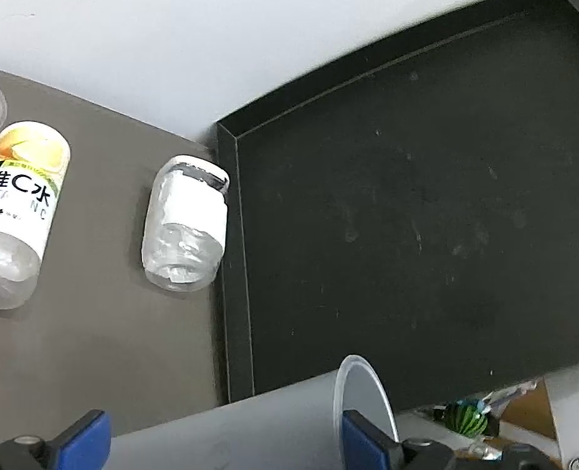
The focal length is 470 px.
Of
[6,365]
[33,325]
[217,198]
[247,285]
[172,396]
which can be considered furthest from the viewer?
[247,285]

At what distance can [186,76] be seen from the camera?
45.8 cm

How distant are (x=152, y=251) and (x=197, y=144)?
0.192 meters

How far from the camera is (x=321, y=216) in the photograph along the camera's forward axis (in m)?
0.424

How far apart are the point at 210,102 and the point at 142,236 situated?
18.7 centimetres

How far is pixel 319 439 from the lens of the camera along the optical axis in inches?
5.01

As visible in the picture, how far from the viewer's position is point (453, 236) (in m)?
0.352

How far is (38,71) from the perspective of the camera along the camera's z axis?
1.334 feet

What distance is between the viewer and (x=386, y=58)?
0.459 metres

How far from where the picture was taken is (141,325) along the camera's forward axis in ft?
1.107

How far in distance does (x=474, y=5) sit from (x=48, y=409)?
1.674ft

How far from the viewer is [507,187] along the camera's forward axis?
346mm

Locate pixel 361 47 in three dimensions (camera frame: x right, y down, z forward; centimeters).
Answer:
(7.7, -19.4, 44.7)

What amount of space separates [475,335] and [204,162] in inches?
10.03

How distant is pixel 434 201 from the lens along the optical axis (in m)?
0.373

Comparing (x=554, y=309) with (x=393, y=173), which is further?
(x=393, y=173)

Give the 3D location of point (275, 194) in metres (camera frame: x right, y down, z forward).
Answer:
(-0.013, -0.041, 0.466)

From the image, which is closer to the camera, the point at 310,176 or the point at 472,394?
the point at 472,394

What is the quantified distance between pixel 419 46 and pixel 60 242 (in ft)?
1.277

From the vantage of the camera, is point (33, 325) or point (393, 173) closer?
point (33, 325)

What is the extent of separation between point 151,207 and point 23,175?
12.0 centimetres

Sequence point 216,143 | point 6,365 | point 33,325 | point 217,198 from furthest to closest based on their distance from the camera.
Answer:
point 216,143 → point 217,198 → point 33,325 → point 6,365

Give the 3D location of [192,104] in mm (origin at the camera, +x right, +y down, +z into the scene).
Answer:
(-101, -145, 489)
